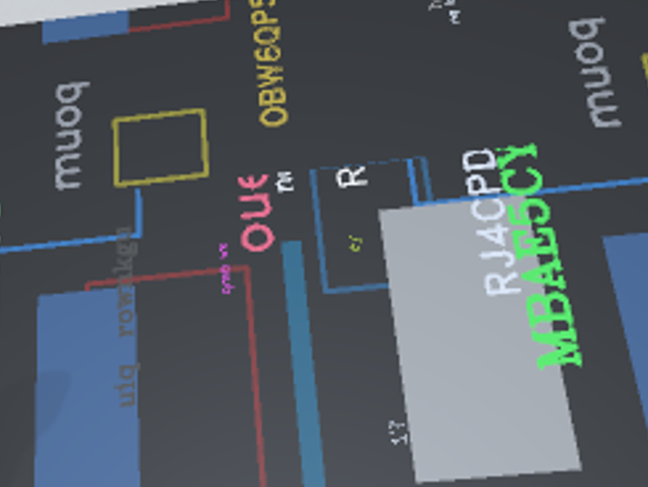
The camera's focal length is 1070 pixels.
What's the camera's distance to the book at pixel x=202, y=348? 16.4 cm
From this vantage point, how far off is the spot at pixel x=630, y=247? 16.8 cm
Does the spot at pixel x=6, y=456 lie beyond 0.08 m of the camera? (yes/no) yes
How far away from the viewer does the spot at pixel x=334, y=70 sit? 18.3 cm
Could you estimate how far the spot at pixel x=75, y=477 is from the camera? 15.7 cm
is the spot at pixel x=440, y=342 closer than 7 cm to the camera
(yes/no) no
